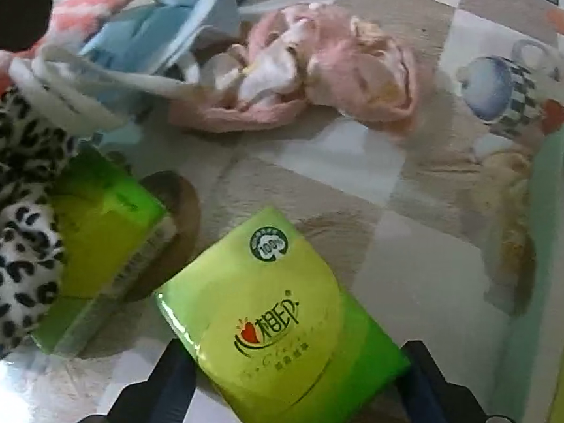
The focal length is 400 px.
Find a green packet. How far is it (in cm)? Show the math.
Pixel: (260, 312)
Endpoints: (210, 247), (348, 419)
Apparent size = √((348 − 210)² + (419 − 247)²) = 221 px
Real size ≈ 6.1 cm
Depth = focal length × real size ÷ apparent size = 400 × 6.1 ÷ 221 = 11.0 cm
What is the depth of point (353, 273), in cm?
13.4
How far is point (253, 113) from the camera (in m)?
0.14
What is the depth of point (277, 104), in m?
0.14
